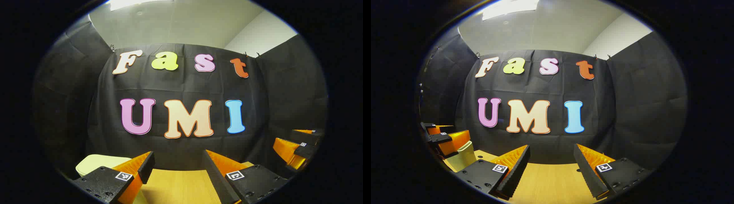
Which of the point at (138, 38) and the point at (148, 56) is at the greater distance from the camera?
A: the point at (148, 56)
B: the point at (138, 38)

B

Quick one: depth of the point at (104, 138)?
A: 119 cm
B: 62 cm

B

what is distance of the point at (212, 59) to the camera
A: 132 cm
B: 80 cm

B

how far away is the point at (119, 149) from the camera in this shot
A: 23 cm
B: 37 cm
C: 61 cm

C

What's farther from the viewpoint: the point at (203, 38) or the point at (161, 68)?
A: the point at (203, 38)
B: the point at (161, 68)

A

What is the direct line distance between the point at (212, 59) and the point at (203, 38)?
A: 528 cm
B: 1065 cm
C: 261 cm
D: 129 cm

D

